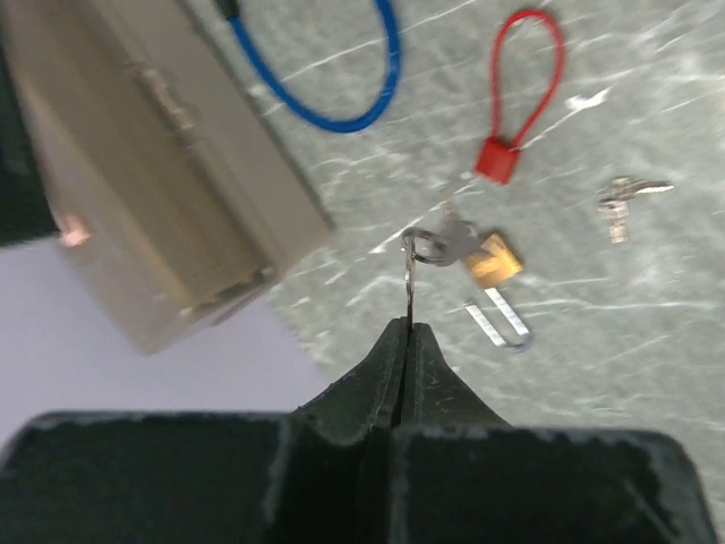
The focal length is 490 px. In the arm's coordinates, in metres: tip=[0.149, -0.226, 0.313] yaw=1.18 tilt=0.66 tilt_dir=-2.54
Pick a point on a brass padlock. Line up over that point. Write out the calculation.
Brass padlock: at (493, 266)
Where the gripper would land: (646, 124)
Error right in the image: about -0.110 m
Error up in the image: about -0.155 m
Image right, in the arm's axes = (cos(yaw), sin(yaw)) = (cos(1.18), sin(1.18)) = (0.381, 0.925)
Image up, in the arm's axes = (-sin(yaw), cos(yaw)) = (-0.925, 0.381)
Move = error right * image right + error up * image up = -0.110 * (0.381, 0.925) + (-0.155) * (-0.925, 0.381) = (0.101, -0.161) m
Goal = tip + move = (0.149, -0.226) + (0.101, -0.161) = (0.250, -0.387) m
Distance to move = sqrt(0.101^2 + (-0.161)^2) = 0.190 m
Lined up before the move (within 0.02 m)? 0.190 >= 0.02, so no
